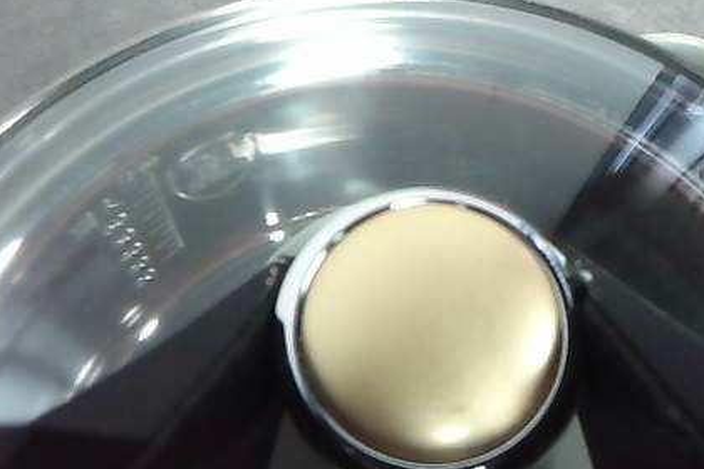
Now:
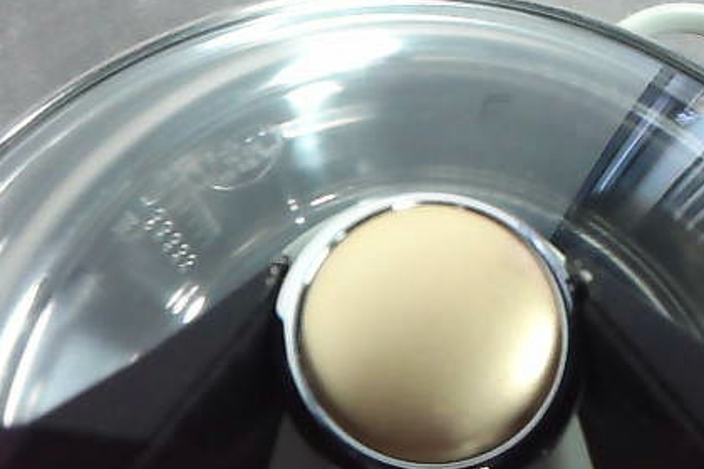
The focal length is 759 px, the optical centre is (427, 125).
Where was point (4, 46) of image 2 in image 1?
out of view
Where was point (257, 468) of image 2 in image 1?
on the gripper
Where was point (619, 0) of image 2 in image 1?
hidden
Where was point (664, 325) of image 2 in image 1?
on the gripper
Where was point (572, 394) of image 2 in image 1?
on the gripper
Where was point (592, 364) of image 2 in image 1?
on the gripper
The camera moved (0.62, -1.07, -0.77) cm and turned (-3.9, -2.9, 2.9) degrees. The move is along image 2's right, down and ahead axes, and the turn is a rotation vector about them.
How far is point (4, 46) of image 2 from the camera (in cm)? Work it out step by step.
Match in image 1: out of view, so can't triangulate
Depth ≈ 38.7 cm
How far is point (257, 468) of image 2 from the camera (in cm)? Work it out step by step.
Match in image 1: it moves with the camera, so can't triangulate
Depth ≈ 10.6 cm
